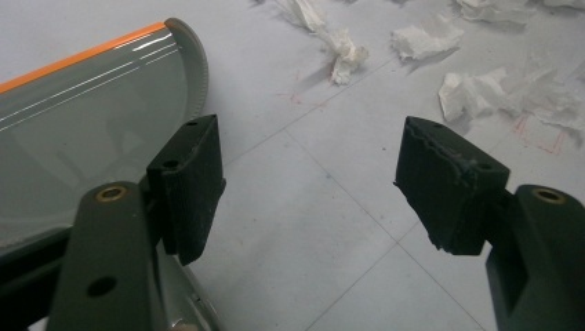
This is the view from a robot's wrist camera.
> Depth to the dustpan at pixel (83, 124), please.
Approximately 19 cm.
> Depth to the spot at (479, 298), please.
Approximately 14 cm.
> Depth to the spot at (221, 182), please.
Approximately 11 cm.
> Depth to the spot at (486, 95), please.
Approximately 19 cm.
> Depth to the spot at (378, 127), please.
Approximately 19 cm.
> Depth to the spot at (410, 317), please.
Approximately 14 cm.
